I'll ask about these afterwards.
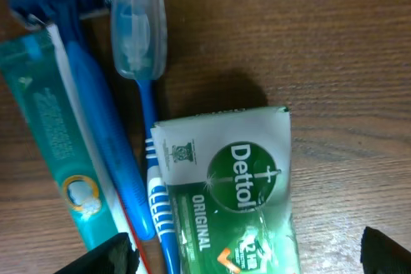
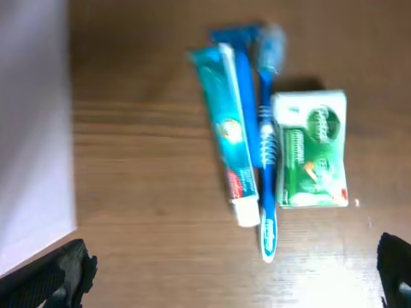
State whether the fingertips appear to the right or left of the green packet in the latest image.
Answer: left
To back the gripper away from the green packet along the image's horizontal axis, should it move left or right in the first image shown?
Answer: right
